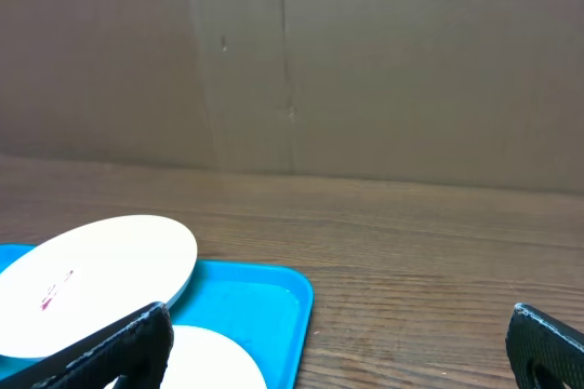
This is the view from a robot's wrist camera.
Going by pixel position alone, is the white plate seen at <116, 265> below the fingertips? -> No.
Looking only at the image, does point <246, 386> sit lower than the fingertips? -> Yes.
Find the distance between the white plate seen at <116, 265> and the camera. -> Around 38.0 centimetres.
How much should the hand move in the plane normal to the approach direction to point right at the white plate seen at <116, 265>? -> Left 24.3 centimetres, then down 15.8 centimetres.
